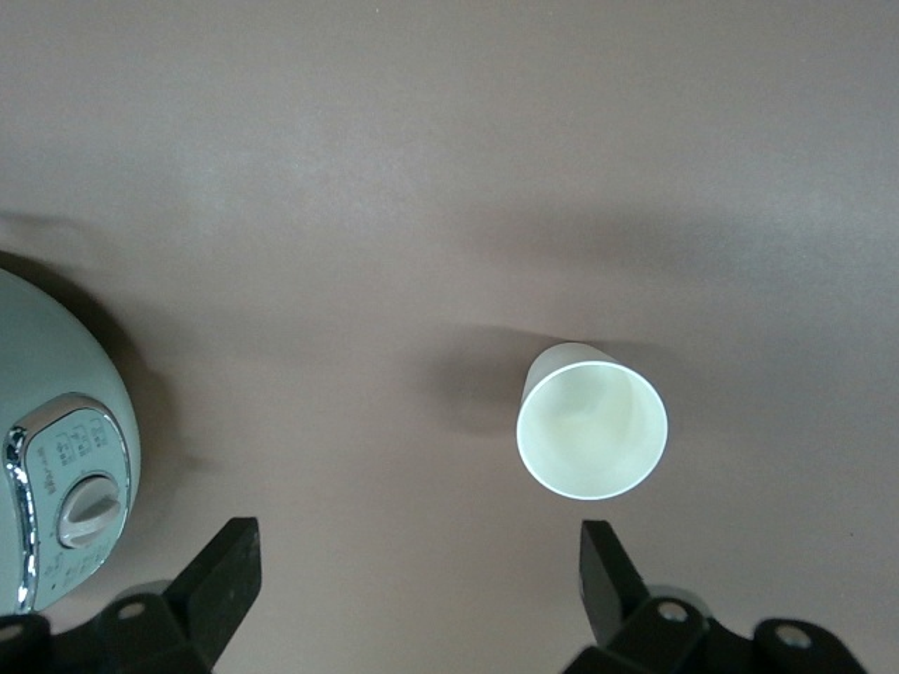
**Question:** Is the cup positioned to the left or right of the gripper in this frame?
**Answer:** right

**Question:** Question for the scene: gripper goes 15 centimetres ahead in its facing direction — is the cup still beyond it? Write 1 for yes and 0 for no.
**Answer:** 1

